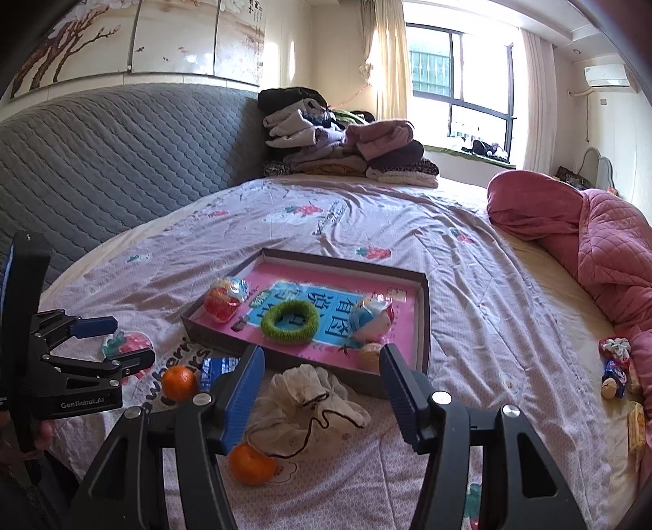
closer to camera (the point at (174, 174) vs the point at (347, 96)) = The point at (174, 174)
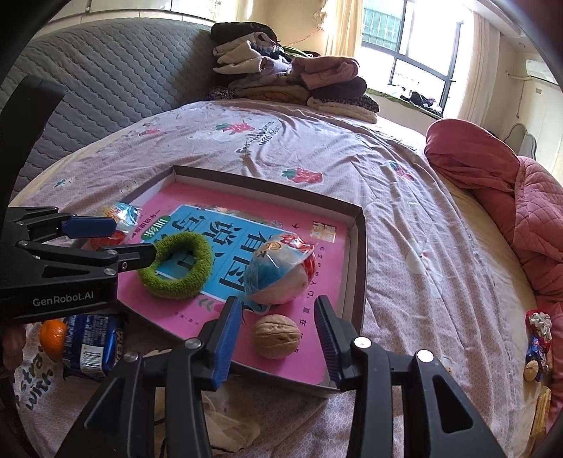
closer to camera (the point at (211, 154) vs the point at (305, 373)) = The point at (305, 373)
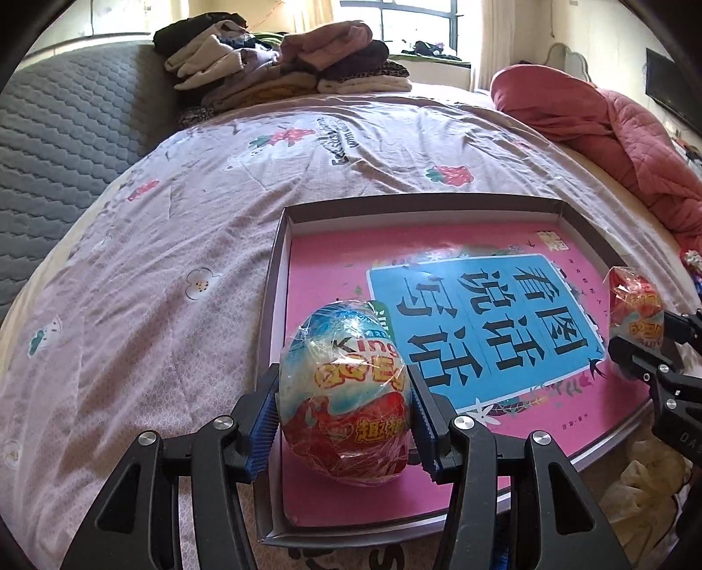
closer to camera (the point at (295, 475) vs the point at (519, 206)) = The point at (295, 475)
